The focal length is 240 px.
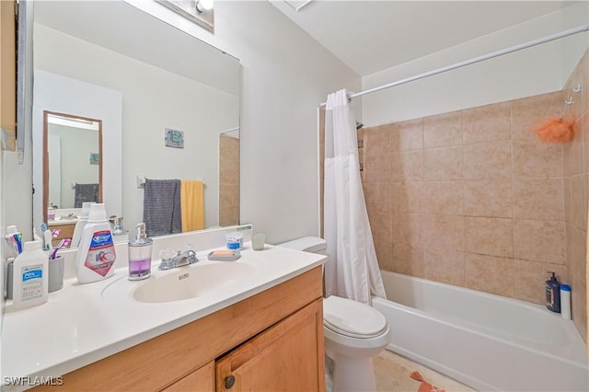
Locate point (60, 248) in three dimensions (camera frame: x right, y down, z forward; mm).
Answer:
(-772, 175, 797)

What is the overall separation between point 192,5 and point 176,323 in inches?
53.8

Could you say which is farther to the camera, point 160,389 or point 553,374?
point 553,374

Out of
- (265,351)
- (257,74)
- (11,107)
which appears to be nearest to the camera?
(11,107)

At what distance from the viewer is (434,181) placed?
80.1 inches

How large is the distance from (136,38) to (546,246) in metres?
2.59

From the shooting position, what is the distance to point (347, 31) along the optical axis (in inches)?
69.5

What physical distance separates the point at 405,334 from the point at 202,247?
1399 millimetres

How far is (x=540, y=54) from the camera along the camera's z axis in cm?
164

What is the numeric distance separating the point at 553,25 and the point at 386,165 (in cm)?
137

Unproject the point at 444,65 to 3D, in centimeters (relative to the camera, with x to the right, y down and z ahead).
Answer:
(124, -108, 201)

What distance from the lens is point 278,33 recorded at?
1578 millimetres

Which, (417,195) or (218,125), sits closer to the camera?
(218,125)

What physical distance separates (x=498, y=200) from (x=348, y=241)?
116cm

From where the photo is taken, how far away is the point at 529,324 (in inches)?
62.6

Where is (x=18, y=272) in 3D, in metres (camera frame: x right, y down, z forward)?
(-0.69, 0.19, 0.60)

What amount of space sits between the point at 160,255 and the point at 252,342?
0.56m

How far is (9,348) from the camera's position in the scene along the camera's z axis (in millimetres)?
442

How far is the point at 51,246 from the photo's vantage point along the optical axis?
767mm

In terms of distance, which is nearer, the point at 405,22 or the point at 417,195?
the point at 405,22

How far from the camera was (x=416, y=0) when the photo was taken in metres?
1.49

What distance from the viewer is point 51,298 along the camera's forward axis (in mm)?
656

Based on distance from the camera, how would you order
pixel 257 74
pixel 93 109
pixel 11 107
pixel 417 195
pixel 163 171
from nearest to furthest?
pixel 11 107 < pixel 93 109 < pixel 163 171 < pixel 257 74 < pixel 417 195
